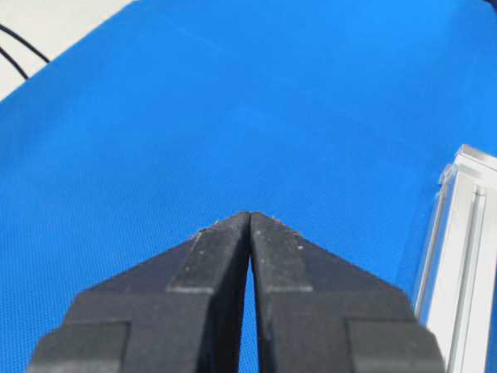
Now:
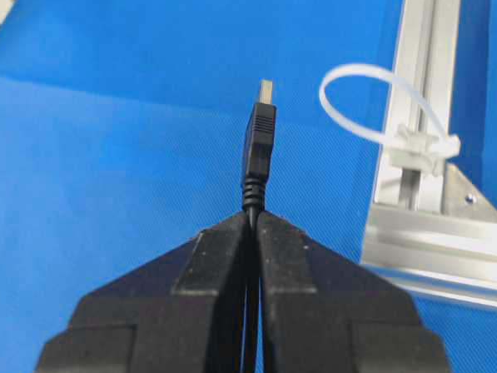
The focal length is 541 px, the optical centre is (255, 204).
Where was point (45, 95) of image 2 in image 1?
out of view
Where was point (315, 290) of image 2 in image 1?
on the gripper
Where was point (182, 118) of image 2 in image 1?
out of view
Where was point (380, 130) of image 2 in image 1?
out of view
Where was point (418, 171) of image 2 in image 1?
out of view
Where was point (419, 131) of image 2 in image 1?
out of view
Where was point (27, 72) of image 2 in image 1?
out of view
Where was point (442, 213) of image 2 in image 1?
out of view
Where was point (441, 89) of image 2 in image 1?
out of view
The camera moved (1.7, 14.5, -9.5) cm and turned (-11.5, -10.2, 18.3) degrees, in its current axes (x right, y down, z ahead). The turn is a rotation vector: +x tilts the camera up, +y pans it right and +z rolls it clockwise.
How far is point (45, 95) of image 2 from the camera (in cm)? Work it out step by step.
Same point in image 1: out of view, so can't triangulate
Depth ≈ 32.0 cm
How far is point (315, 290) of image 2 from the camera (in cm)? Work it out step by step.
Same point in image 1: it moves with the camera, so can't triangulate
Depth ≈ 8.2 cm
